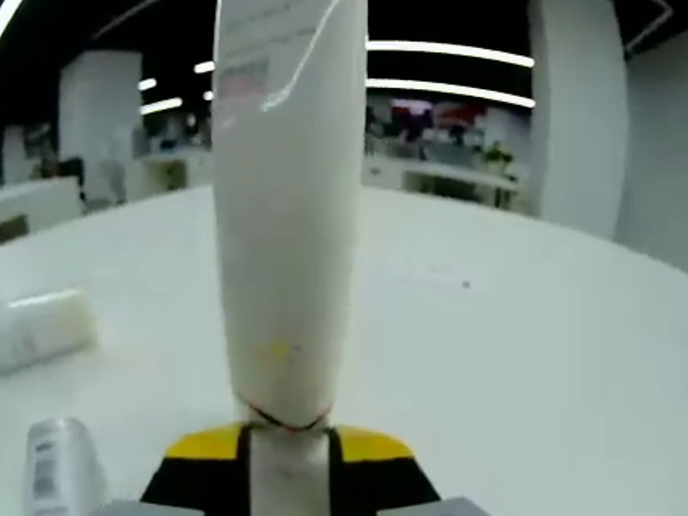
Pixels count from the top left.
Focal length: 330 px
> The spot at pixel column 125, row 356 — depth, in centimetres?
about 16.4 cm
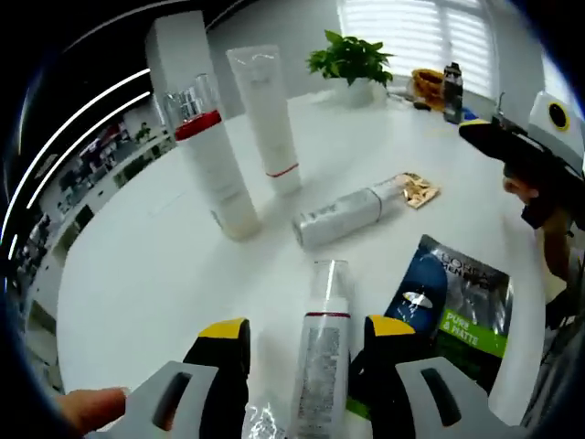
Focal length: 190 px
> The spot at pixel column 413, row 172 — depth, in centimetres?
about 24.5 cm
